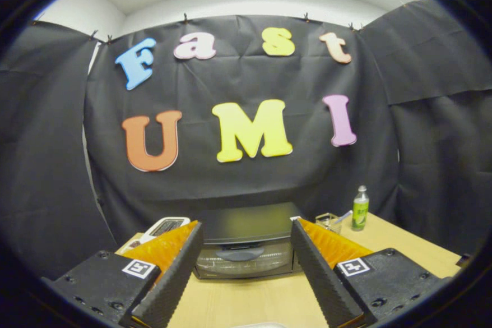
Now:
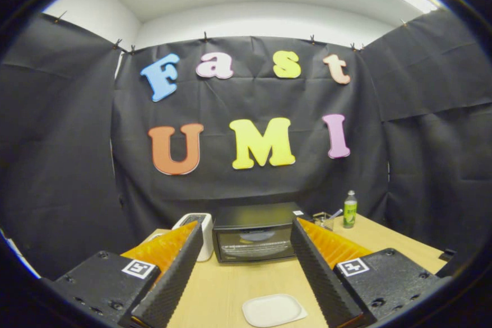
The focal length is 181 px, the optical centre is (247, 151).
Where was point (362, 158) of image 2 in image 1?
[369, 147]
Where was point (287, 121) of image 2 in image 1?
[281, 103]
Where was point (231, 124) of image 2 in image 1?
[214, 109]
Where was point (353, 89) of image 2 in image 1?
[355, 69]
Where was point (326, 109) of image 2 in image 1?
[326, 90]
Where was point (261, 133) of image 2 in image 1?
[251, 119]
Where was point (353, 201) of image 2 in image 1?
[365, 199]
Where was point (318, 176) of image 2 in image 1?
[319, 168]
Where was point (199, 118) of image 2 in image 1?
[176, 104]
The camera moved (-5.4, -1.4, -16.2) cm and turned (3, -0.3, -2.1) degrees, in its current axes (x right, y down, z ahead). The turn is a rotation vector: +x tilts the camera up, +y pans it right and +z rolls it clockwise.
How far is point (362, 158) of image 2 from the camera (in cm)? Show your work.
Match in image 1: (369, 147)
Lens distortion: too large to triangulate
Depth by eye: about 101.8 cm
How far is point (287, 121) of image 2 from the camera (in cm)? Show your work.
Match in image 1: (281, 103)
Lens distortion: too large to triangulate
Depth by eye: about 101.4 cm
